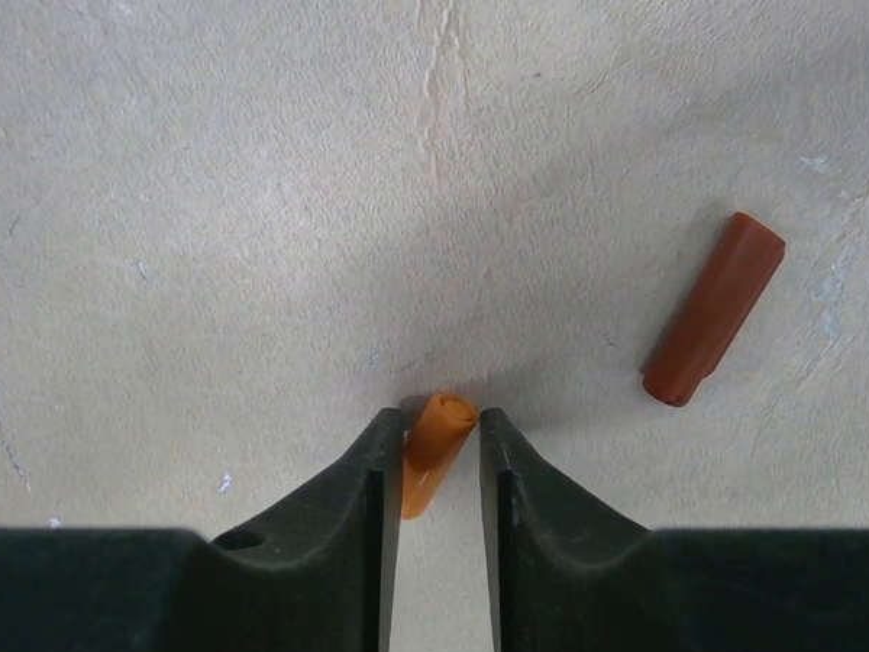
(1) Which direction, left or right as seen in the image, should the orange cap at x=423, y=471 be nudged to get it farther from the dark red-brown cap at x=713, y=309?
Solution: Left
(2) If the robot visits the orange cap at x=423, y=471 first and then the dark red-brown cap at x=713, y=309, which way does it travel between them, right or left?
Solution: Right
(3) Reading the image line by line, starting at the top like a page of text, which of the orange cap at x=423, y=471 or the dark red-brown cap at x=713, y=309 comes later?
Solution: The orange cap
